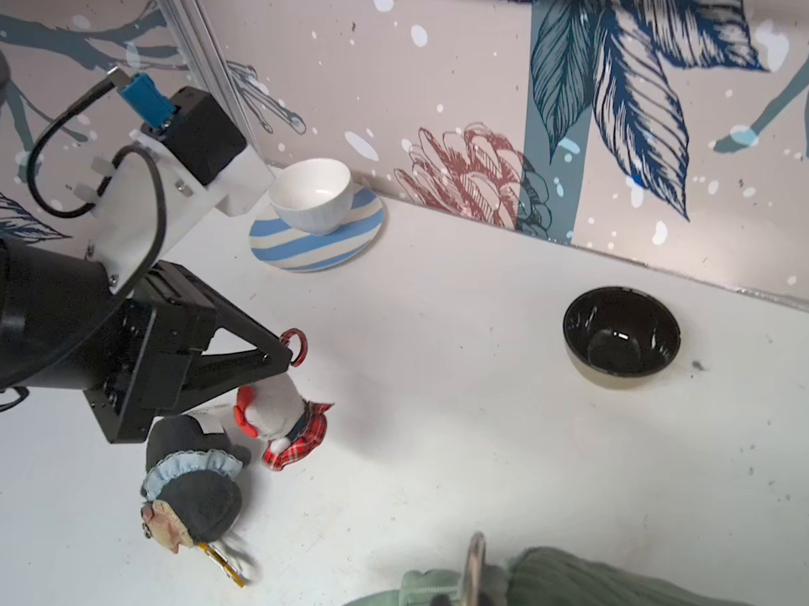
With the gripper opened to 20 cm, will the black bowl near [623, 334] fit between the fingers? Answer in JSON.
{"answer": true}
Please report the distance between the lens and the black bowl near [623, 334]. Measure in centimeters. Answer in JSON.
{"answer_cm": 48.2}
